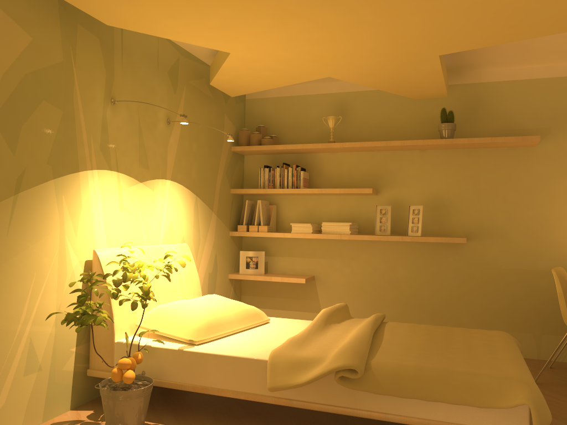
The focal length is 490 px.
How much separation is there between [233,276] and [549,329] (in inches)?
107

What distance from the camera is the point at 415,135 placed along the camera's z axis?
172 inches

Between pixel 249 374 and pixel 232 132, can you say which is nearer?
pixel 249 374

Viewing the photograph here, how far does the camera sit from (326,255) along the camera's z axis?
460cm

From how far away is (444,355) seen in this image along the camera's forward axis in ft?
7.96

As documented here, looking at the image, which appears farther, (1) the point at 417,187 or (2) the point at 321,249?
(2) the point at 321,249

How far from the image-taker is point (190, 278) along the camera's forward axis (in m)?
3.61

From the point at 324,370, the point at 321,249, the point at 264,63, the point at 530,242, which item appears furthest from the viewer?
the point at 321,249

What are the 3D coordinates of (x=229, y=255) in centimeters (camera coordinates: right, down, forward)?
(-51, 41, 461)

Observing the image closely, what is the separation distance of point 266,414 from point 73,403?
1.08m

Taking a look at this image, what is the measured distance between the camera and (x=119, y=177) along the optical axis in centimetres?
310

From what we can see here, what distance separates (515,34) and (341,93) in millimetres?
1983

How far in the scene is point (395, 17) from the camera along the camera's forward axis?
8.46 feet

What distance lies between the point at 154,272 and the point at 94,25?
1556 mm

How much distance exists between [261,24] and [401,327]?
200 cm

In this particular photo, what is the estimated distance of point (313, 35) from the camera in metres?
2.84

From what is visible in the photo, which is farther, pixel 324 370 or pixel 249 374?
pixel 249 374

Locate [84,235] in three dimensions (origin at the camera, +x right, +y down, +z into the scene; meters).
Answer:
(-1.14, 0.13, 2.81)

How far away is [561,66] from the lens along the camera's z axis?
3.99 meters

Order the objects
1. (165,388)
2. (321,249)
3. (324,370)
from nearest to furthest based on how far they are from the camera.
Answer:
(324,370)
(165,388)
(321,249)

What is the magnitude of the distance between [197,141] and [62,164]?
1.50 meters

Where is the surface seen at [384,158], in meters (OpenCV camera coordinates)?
(0.91, -0.49, 4.44)

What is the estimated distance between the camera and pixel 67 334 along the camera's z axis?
2.70 m
